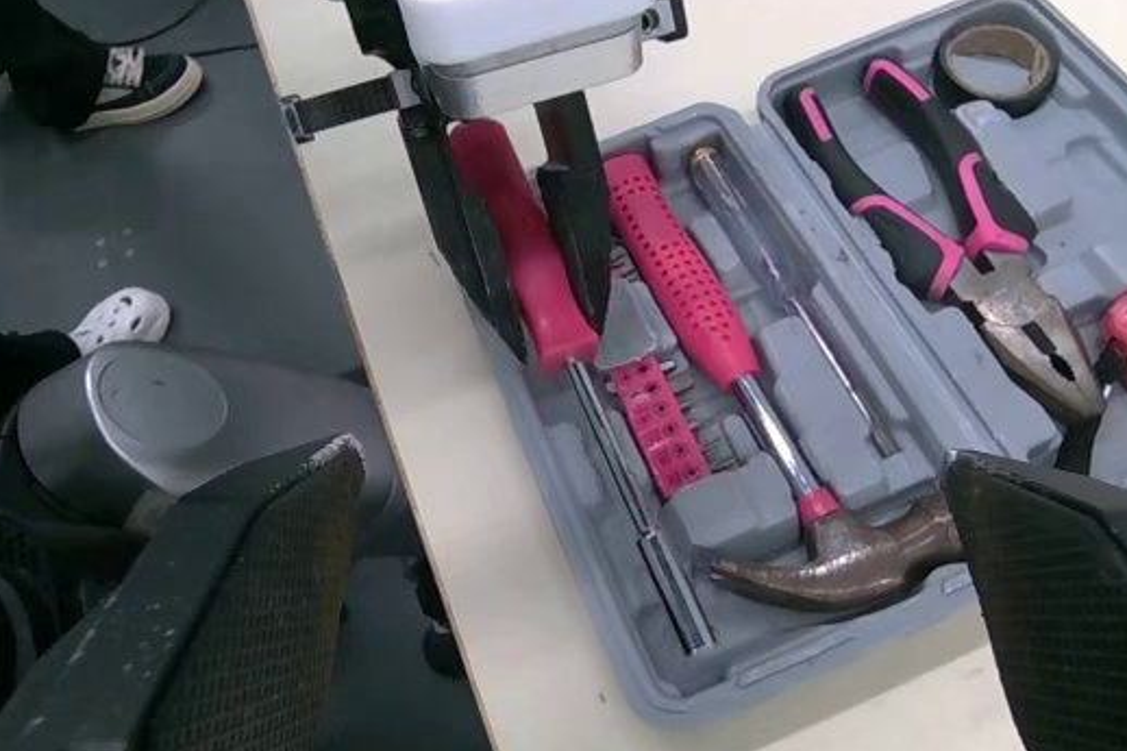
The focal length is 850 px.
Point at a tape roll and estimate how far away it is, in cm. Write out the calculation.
Position in the image: (1010, 44)
Edges: (934, 59), (1056, 77)
Apparent size = √((1056 − 934)² + (77 − 59)²) = 123 px
Physical size ≈ 4.4 cm
Distance = focal length × physical size ÷ apparent size = 850 × 4.4 ÷ 123 = 30.4 cm
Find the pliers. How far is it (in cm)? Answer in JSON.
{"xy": [986, 273], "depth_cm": 27.4}
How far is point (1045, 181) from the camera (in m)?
0.287
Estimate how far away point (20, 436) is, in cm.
35.3
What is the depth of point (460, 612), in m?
0.265
